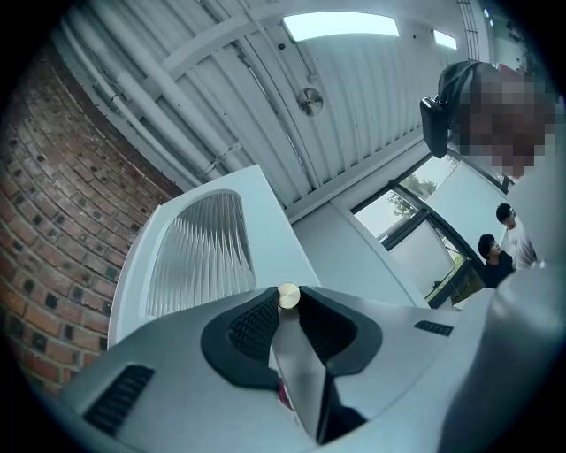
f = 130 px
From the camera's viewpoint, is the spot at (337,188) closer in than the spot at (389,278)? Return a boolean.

False

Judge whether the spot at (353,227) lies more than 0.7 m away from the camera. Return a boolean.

True

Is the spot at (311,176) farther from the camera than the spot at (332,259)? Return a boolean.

True

